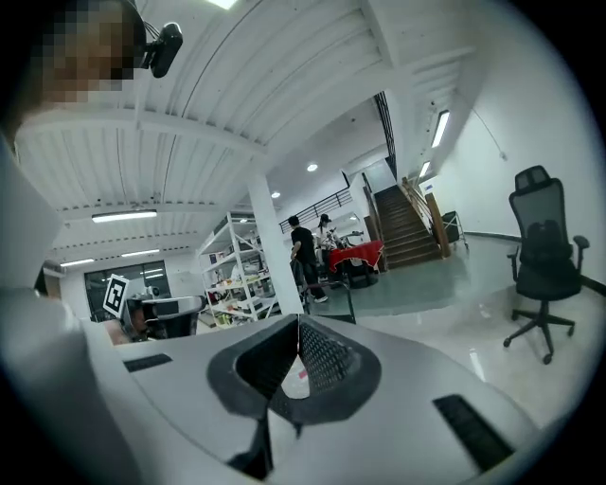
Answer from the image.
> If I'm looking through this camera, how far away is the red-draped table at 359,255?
2239 millimetres.
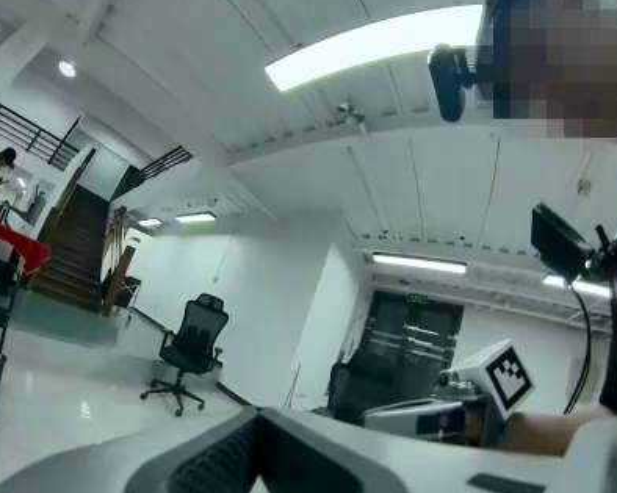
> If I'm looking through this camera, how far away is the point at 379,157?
2324 millimetres.
